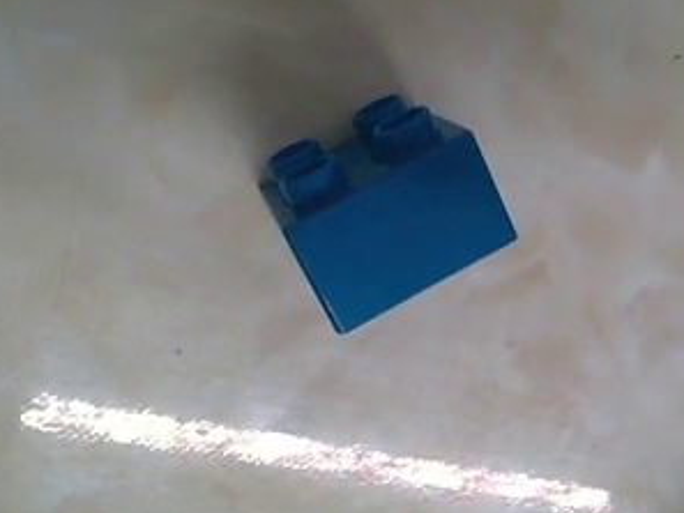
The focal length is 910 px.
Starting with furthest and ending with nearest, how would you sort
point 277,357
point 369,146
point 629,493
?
1. point 629,493
2. point 277,357
3. point 369,146

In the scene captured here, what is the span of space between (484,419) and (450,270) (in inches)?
2.22

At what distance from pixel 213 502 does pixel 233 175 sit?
63 millimetres

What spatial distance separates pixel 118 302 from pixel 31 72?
0.133 ft

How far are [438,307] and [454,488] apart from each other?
40mm

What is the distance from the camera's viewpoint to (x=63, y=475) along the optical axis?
6.56 inches

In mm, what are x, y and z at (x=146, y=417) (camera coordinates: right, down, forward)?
(-35, 29, 167)

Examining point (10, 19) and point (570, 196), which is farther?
point (570, 196)

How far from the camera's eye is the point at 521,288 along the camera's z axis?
0.574 feet

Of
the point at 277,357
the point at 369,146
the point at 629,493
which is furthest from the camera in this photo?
the point at 629,493

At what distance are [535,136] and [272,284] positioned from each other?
5.5 cm

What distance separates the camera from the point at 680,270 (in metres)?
0.181

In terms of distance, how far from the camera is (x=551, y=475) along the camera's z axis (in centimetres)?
18.8

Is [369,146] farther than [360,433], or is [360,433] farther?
[360,433]

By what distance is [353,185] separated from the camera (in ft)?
0.439

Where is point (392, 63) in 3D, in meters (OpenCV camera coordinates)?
(0.009, -0.033, 0.158)

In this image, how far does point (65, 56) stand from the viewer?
0.148 meters

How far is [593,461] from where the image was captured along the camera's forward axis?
0.190m

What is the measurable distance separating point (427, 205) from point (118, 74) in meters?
0.056

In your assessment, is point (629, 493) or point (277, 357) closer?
point (277, 357)

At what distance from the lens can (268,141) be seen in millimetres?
158

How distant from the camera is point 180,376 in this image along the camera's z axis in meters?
0.166

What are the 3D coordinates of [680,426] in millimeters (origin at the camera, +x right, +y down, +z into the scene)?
(74, 37, 192)
